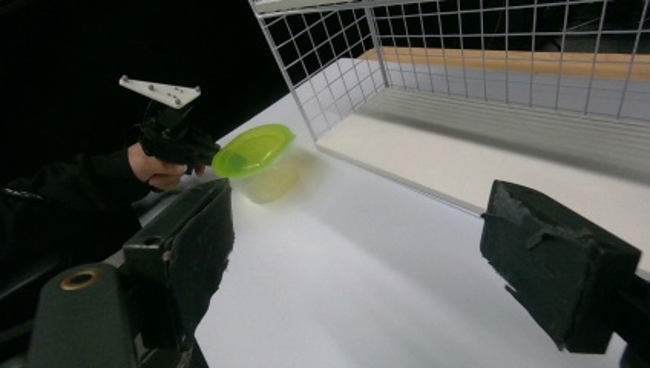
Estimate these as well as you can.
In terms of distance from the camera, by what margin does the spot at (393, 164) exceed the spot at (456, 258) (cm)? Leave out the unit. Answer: 9.7
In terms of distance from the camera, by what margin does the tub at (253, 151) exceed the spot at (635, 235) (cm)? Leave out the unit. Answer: 19.9
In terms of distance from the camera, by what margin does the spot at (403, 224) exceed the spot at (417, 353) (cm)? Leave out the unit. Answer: 8.9
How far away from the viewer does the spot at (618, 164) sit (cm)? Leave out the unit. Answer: 27.1
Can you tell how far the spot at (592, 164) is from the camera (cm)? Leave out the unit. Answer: 28.0
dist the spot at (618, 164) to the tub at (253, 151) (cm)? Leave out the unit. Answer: 36.6
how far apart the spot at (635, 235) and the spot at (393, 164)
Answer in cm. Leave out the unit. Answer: 20.7
